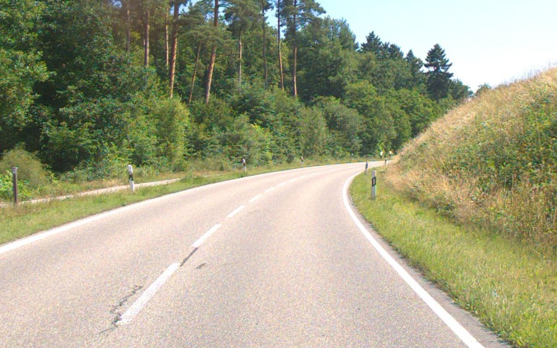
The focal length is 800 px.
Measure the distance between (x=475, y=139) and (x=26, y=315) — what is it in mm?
21108

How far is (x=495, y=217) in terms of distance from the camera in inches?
590

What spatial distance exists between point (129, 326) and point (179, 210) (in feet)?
42.9

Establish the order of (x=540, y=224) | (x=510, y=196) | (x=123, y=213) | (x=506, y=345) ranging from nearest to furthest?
1. (x=506, y=345)
2. (x=540, y=224)
3. (x=510, y=196)
4. (x=123, y=213)

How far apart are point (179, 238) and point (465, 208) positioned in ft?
22.2

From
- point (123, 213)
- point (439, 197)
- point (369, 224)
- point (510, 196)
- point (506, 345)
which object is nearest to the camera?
point (506, 345)

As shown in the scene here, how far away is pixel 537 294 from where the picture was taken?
27.2ft

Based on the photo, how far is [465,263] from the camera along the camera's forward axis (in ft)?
32.3

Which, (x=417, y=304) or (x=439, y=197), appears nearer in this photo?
(x=417, y=304)

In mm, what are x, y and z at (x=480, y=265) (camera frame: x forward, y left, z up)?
(10024, -2499, -1077)

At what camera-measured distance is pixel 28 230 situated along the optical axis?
1416 centimetres

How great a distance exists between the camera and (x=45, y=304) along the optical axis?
7818mm

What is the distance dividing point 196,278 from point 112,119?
111ft

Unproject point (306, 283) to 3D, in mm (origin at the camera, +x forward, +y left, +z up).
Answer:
(9394, -319, -1216)

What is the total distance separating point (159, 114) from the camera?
6087 centimetres

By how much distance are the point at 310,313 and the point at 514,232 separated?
6609 mm

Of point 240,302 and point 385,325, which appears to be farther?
point 240,302

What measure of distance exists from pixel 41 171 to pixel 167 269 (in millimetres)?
29511

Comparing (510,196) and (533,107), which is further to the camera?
(533,107)

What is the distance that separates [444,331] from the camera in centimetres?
708

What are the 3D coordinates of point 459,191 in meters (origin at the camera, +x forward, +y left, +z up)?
(19.68, -4.41, -0.40)

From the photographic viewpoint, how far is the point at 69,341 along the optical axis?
634 centimetres

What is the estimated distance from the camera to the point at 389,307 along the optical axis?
8026 millimetres
